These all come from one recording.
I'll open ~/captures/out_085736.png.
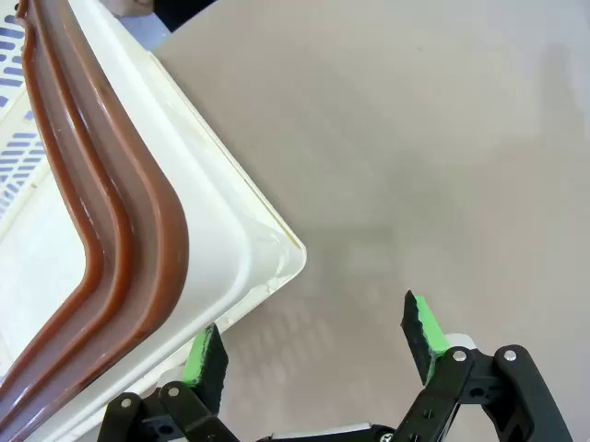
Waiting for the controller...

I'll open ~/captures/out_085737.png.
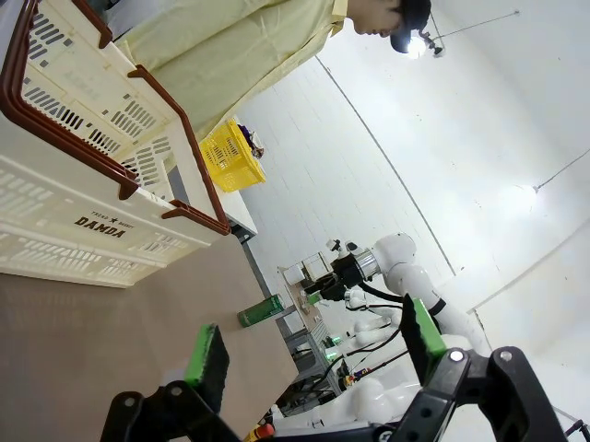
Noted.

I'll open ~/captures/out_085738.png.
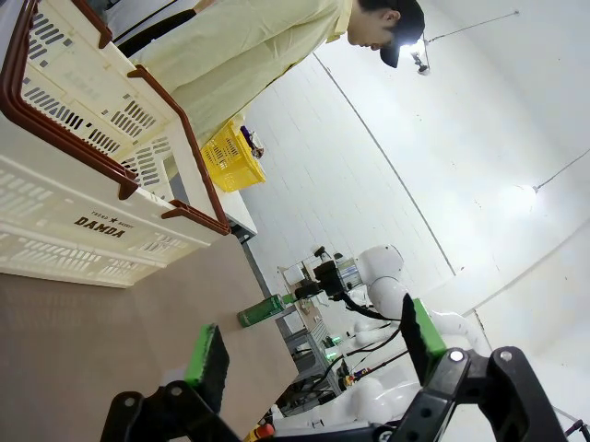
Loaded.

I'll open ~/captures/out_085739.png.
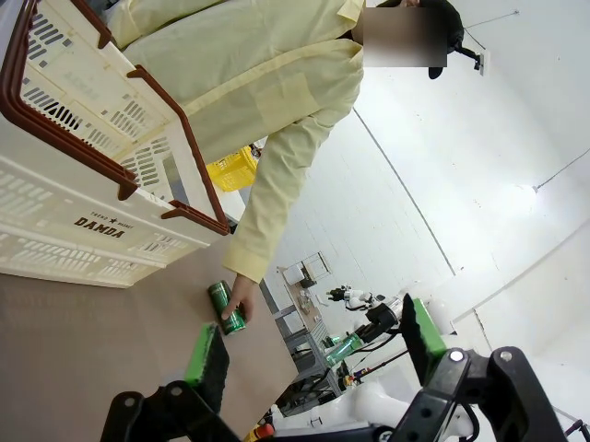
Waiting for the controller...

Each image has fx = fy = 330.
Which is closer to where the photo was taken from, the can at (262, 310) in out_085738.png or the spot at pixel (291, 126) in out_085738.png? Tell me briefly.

The can at (262, 310) in out_085738.png is in front.

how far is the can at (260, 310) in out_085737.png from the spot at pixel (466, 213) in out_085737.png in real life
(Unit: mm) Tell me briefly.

My estimate is 4110 millimeters.

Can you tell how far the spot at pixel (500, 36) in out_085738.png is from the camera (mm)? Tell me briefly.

It's about 3869 millimeters away.

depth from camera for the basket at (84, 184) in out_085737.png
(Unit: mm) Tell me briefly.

230 millimeters from the camera.

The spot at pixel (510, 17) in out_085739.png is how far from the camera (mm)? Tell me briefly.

It's about 3796 millimeters away.

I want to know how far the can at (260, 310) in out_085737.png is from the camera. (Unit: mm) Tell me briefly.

The camera is 899 millimeters from the can at (260, 310) in out_085737.png.

